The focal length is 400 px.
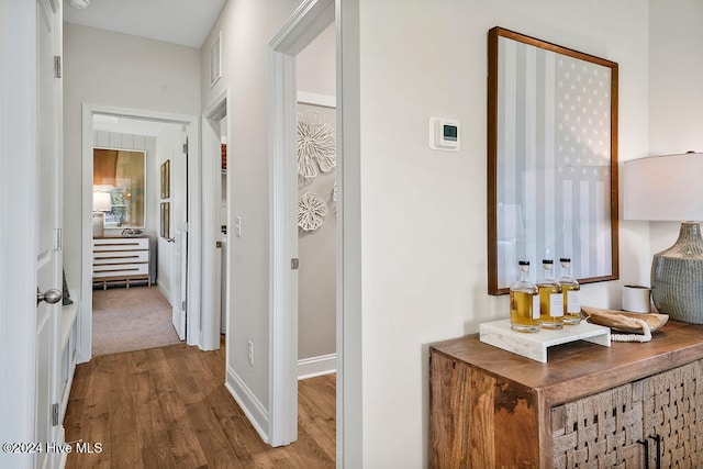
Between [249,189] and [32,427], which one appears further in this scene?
[249,189]

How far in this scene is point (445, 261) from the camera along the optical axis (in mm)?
1377

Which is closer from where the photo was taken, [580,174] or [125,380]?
[580,174]

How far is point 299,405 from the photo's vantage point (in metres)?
2.46

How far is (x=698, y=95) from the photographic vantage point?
1926 mm

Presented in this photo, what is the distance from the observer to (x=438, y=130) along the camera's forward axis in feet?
4.42

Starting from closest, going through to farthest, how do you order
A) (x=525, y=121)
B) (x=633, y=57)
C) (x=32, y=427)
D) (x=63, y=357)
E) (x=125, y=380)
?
(x=32, y=427)
(x=525, y=121)
(x=633, y=57)
(x=63, y=357)
(x=125, y=380)

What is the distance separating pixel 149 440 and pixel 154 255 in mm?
5111

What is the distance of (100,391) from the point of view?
2674mm

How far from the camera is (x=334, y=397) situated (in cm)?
258

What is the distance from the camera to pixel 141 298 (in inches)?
219

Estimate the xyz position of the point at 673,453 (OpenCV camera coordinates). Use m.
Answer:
(1.04, 0.71, 1.29)

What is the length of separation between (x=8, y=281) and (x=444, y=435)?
1.35 metres

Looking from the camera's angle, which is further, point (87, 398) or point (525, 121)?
point (87, 398)

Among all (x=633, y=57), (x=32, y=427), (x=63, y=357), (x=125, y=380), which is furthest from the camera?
(x=125, y=380)

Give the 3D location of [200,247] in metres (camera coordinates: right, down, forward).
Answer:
(-1.31, 0.11, 3.48)

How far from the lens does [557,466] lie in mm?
1013

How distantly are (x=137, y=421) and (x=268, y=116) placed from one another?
185cm

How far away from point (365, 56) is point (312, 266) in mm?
1871

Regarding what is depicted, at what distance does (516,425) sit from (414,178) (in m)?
0.76

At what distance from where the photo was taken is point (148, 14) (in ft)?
9.96

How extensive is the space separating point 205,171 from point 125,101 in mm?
883

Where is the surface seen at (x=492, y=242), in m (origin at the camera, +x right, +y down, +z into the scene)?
(0.51, 0.03, 1.45)
